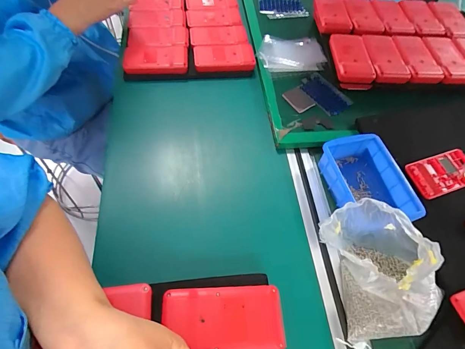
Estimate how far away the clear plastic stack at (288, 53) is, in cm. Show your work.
Opposite edges: (257, 53), (326, 59)
True size ~ 14.2 cm
Size in the image = sqrt((326 - 257)**2 + (59 - 53)**2) = 69 px
Focal length ~ 290 px
Depth = focal length * true size / size in the image = 290 * 14.2 / 69 = 59.7 cm
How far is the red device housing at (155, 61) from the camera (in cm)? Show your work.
Opposite edges: (122, 59), (187, 59)
True size ~ 12.5 cm
Size in the image = 187 - 122 = 65 px
Depth = focal length * true size / size in the image = 290 * 12.5 / 65 = 55.8 cm
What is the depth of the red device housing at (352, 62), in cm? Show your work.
Opposite edges: (345, 34), (358, 83)
True size ~ 9.3 cm
Size in the image = sqrt((358 - 345)**2 + (83 - 34)**2) = 51 px
Depth = focal length * true size / size in the image = 290 * 9.3 / 51 = 52.9 cm
